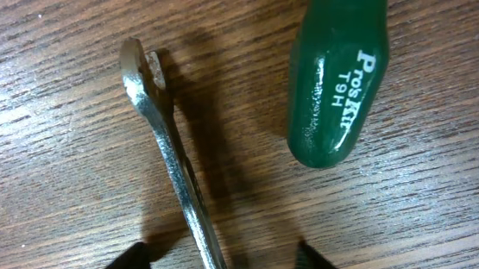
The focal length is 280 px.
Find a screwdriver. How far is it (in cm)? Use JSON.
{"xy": [340, 50], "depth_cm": 5.6}
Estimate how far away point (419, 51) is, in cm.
7.2
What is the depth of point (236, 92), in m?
0.077
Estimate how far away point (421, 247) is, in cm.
9.4
